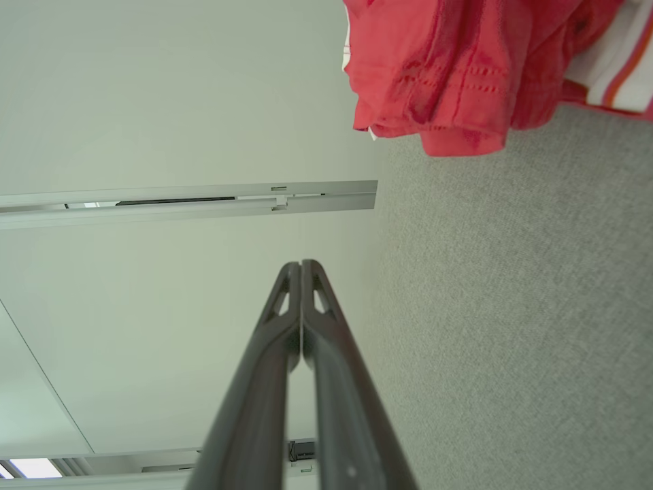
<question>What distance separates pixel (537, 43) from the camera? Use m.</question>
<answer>0.116 m</answer>
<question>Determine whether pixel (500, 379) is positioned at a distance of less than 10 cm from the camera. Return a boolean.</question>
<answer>false</answer>
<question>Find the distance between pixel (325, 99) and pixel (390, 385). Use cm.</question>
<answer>54.1 cm</answer>
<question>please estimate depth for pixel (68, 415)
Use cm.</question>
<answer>110.6 cm</answer>
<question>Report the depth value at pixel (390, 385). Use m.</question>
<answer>0.389 m</answer>
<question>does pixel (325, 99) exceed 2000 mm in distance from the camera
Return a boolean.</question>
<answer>false</answer>
